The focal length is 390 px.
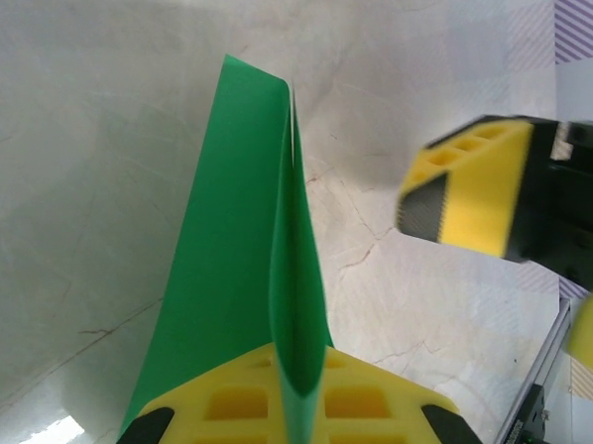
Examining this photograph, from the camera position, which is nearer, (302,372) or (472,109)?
(302,372)

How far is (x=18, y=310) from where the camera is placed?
3.57 inches

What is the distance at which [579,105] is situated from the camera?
541mm

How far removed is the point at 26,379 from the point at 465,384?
0.984 ft

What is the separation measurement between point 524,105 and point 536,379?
0.321m

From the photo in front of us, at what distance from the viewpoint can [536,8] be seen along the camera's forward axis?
412 millimetres

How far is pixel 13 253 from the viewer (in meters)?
0.090

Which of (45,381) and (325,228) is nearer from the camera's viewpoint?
(45,381)

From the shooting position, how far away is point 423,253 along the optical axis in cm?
24.1

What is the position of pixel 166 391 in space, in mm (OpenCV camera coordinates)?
(-40, 52, 118)

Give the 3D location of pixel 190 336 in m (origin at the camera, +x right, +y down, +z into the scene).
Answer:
(-0.033, 0.036, 0.122)

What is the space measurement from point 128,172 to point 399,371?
0.186 meters

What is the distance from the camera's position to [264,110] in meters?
0.141

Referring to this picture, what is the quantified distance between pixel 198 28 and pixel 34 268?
0.085 m

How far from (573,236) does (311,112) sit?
0.388ft

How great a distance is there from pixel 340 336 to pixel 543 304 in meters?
0.420

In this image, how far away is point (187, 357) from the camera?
121 mm

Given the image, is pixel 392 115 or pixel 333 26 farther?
pixel 392 115

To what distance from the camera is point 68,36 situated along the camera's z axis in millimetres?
96

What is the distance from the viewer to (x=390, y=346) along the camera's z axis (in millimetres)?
216

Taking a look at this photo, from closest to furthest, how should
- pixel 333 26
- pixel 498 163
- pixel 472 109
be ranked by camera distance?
pixel 498 163 → pixel 333 26 → pixel 472 109

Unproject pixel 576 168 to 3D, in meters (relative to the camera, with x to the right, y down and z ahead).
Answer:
(0.119, -0.023, 0.164)

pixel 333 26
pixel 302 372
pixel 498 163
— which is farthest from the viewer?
pixel 333 26
